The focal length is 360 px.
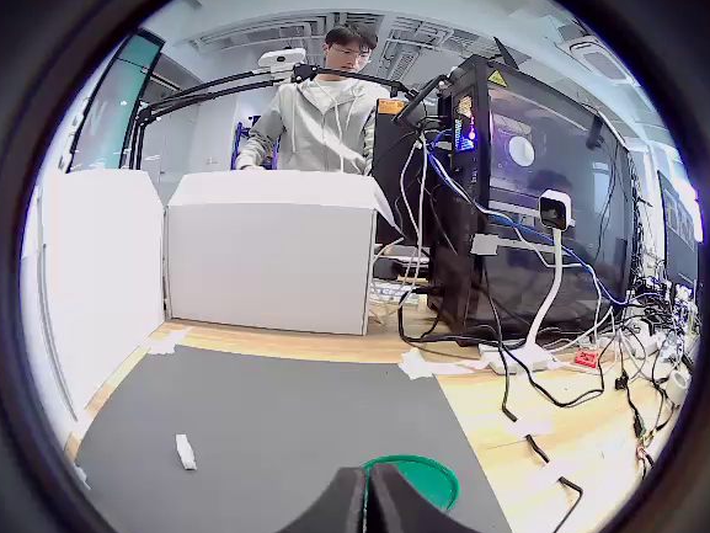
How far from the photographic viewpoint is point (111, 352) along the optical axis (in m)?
0.307

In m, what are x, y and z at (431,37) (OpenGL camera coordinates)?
(0.898, 2.852, -3.056)

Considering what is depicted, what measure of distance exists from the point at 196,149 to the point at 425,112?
15.771 feet

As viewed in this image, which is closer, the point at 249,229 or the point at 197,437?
the point at 197,437

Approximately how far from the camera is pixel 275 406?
1.061ft

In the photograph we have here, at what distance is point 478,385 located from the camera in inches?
15.15

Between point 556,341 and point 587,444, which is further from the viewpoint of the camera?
point 556,341

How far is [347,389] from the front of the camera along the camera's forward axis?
37.1cm

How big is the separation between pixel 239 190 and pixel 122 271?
23.3 cm

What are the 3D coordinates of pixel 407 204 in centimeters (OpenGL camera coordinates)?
(9.6, 11.4, -63.3)

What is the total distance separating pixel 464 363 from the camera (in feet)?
1.469

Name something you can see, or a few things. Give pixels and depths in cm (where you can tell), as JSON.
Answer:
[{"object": "person", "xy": [323, 115]}, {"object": "white terminal", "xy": [187, 452], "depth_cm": 20.1}, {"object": "green lid", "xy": [423, 475], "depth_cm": 22.6}, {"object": "computer rack", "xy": [519, 198], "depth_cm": 46.4}]

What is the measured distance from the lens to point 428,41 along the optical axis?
316.4 centimetres

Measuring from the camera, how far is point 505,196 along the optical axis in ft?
1.518

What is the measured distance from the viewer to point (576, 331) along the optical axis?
522 millimetres

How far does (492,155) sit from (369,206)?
0.201 m

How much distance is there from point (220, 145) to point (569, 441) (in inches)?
201.59

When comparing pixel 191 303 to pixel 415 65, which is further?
pixel 415 65
